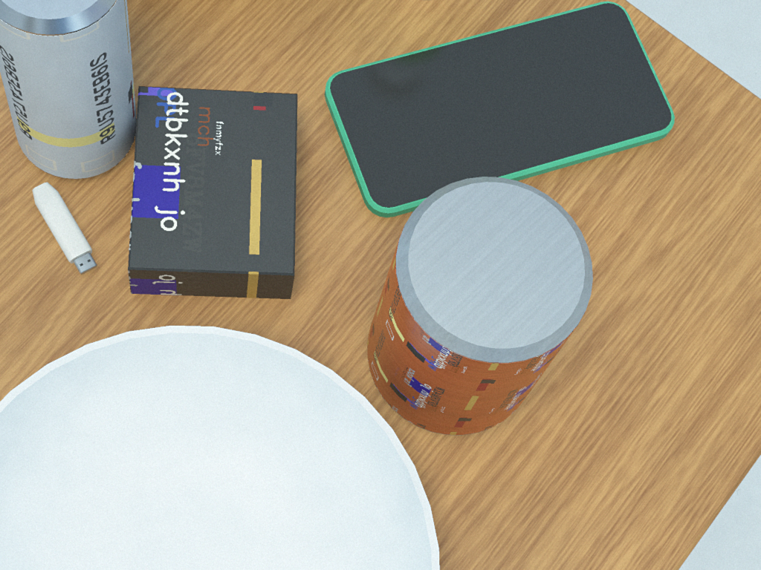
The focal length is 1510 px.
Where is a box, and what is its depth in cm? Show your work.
Location: (214, 194)
Endpoints: (210, 296), (217, 90)
Span in pixels = √((217 - 210)² + (296 - 90)²) = 206 px
Physical span ≈ 9.0 cm
Distance = focal length · physical span / span in pixels = 1510 · 9.0 / 206 = 66.0 cm
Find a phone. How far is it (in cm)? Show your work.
Location: (498, 105)
Endpoints: (345, 150), (650, 62)
Span in pixels = √((650 - 345)² + (150 - 62)²) = 317 px
Physical span ≈ 15.3 cm
Distance = focal length · physical span / span in pixels = 1510 · 15.3 / 317 = 72.9 cm
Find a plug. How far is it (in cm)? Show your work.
Location: (64, 227)
Endpoints: (39, 185), (89, 270)
Span in pixels = √((89 - 39)² + (270 - 185)²) = 99 px
Physical span ≈ 4.4 cm
Distance = focal length · physical span / span in pixels = 1510 · 4.4 / 99 = 67.1 cm
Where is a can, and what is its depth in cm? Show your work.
Location: (476, 303)
Endpoints: (386, 277), (568, 337)
Span in pixels = √((568 - 386)² + (337 - 277)²) = 192 px
Physical span ≈ 7.2 cm
Distance = focal length · physical span / span in pixels = 1510 · 7.2 / 192 = 56.6 cm
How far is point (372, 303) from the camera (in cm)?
66.3
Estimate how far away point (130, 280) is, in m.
0.64
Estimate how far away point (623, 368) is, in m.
0.67
